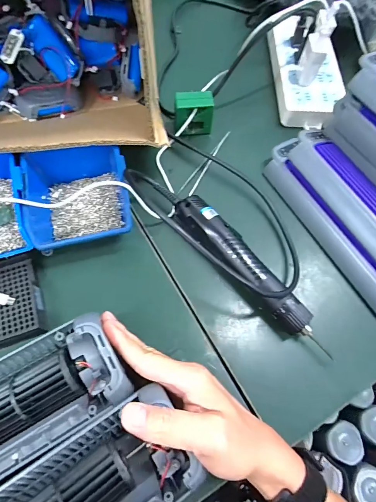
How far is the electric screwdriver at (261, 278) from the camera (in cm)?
35.4
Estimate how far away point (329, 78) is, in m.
0.49
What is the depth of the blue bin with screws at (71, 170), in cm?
37.1
